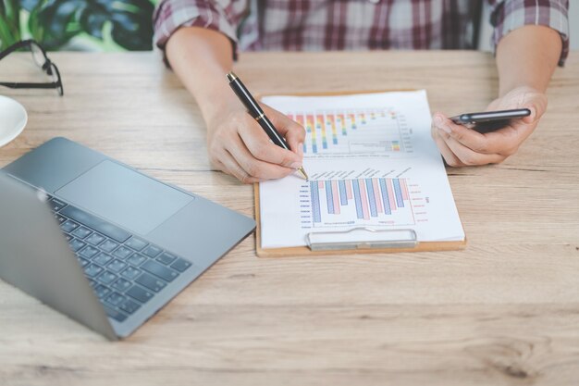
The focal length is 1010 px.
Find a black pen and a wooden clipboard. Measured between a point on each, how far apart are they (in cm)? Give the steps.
Black pen: pixel (258, 114), depth: about 113.1 cm
Wooden clipboard: pixel (338, 252), depth: about 103.9 cm
Difference across the image: about 17.1 cm
Depth difference = 113.1 - 103.9 = 9.2 cm
Total distance = sqrt(difference across the image^2 + depth difference^2) = sqrt(17.1^2 + 9.2^2) = 19.4 cm
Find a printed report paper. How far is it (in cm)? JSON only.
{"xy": [361, 171], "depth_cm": 114.2}
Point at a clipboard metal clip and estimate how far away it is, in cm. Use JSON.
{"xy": [362, 239], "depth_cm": 104.4}
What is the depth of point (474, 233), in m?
1.062
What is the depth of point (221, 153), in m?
1.142
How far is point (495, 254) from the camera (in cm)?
103.7
